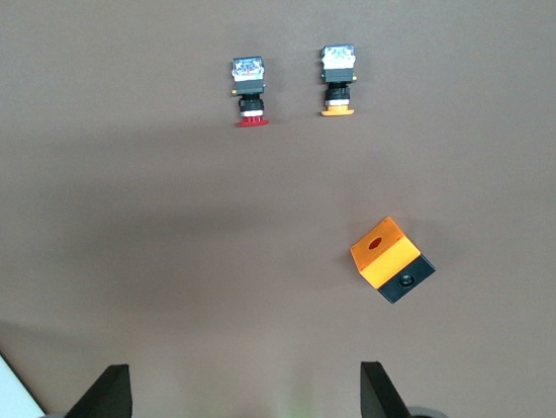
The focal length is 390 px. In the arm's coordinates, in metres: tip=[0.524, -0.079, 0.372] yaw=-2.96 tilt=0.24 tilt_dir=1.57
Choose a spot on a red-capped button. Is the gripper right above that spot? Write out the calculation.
Red-capped button: pixel (249, 86)
Going straight down, the gripper lands at: (272, 174)
Offset right in the picture ~ -0.025 m
Offset up in the picture ~ 0.110 m
Picture right, in the arm's axes = (cos(yaw), sin(yaw)) = (cos(-2.96), sin(-2.96)) = (-0.984, -0.181)
Picture up, in the arm's axes = (-sin(yaw), cos(yaw)) = (0.181, -0.984)
Move = offset right * picture right + offset up * picture up = -0.025 * (-0.984, -0.181) + 0.110 * (0.181, -0.984) = (0.045, -0.104) m
New position = tip + move = (0.524, -0.079) + (0.045, -0.104) = (0.569, -0.183) m
Length of the move = sqrt(0.045**2 + (-0.104)**2) = 0.113 m
Lined up (within 0.02 m)? 0.113 >= 0.02, so no
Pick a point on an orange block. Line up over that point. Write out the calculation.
Orange block: pixel (389, 258)
Going straight down, the gripper lands at: (272, 174)
Offset right in the picture ~ 0.145 m
Offset up in the picture ~ -0.089 m
Picture right, in the arm's axes = (cos(yaw), sin(yaw)) = (cos(-2.96), sin(-2.96)) = (-0.984, -0.181)
Picture up, in the arm's axes = (-sin(yaw), cos(yaw)) = (0.181, -0.984)
Move = offset right * picture right + offset up * picture up = 0.145 * (-0.984, -0.181) + (-0.089) * (0.181, -0.984) = (-0.159, 0.061) m
New position = tip + move = (0.524, -0.079) + (-0.159, 0.061) = (0.365, -0.018) m
Length of the move = sqrt((-0.159)**2 + 0.061**2) = 0.170 m
Lined up before the move (within 0.02 m)? 0.170 >= 0.02, so no
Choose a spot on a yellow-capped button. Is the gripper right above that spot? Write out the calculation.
Yellow-capped button: pixel (338, 79)
Going straight down, the gripper lands at: (272, 174)
Offset right in the picture ~ 0.078 m
Offset up in the picture ~ 0.118 m
Picture right, in the arm's axes = (cos(yaw), sin(yaw)) = (cos(-2.96), sin(-2.96)) = (-0.984, -0.181)
Picture up, in the arm's axes = (-sin(yaw), cos(yaw)) = (0.181, -0.984)
Move = offset right * picture right + offset up * picture up = 0.078 * (-0.984, -0.181) + 0.118 * (0.181, -0.984) = (-0.055, -0.130) m
New position = tip + move = (0.524, -0.079) + (-0.055, -0.130) = (0.469, -0.209) m
Length of the move = sqrt((-0.055)**2 + (-0.130)**2) = 0.141 m
Lined up (within 0.02 m)? 0.141 >= 0.02, so no
